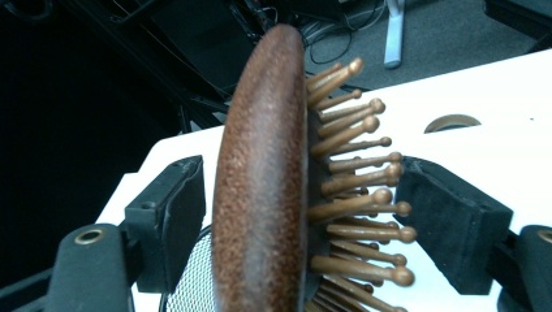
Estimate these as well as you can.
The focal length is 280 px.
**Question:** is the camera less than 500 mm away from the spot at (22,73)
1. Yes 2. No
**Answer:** 2. No

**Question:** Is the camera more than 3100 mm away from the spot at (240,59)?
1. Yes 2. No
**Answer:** 2. No

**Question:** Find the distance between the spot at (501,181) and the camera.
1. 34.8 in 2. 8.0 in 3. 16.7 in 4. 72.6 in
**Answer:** 2. 8.0 in

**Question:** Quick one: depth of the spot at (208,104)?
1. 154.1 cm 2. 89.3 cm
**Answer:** 1. 154.1 cm

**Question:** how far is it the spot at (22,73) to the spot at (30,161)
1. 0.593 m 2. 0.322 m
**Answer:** 2. 0.322 m

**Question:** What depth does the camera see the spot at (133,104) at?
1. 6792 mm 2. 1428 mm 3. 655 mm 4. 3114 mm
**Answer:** 2. 1428 mm

